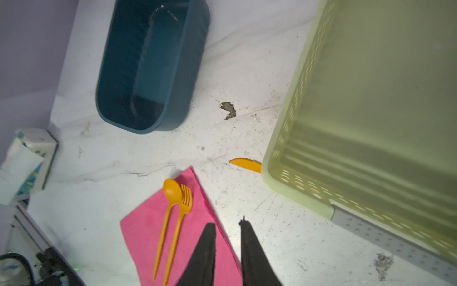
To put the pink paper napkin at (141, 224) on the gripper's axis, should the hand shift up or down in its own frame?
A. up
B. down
B

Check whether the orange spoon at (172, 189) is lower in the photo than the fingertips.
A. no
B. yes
A

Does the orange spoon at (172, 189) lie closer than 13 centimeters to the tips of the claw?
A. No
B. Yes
A

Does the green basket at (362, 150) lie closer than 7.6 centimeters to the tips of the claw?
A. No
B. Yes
A

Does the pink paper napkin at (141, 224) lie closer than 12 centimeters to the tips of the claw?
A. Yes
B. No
B

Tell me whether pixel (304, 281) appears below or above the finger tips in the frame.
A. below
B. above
A

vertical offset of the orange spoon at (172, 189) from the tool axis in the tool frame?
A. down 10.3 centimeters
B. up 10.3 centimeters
A

